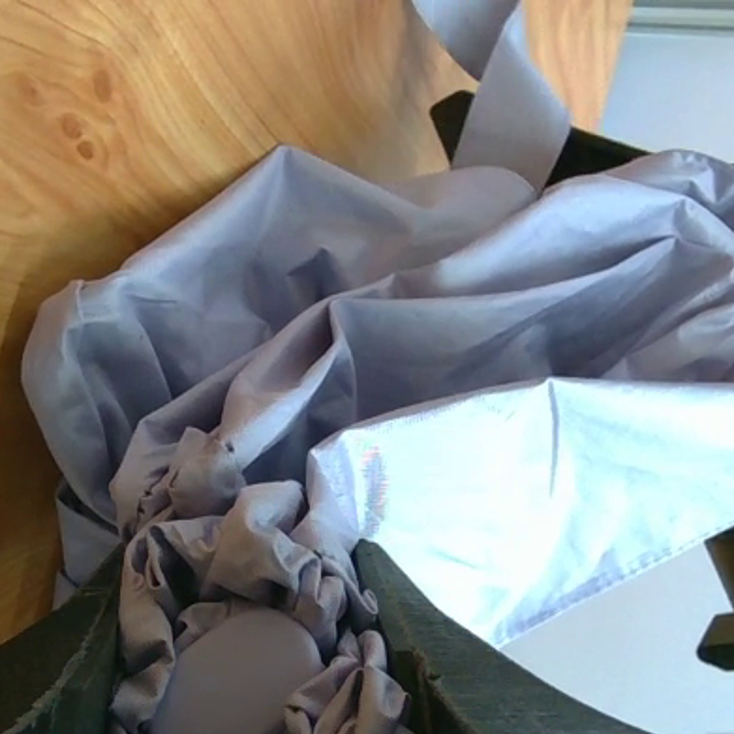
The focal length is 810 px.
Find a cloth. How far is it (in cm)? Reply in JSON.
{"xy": [490, 445], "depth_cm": 14.7}
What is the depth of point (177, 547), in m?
0.116
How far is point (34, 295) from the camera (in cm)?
13.8
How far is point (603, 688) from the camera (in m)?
0.767
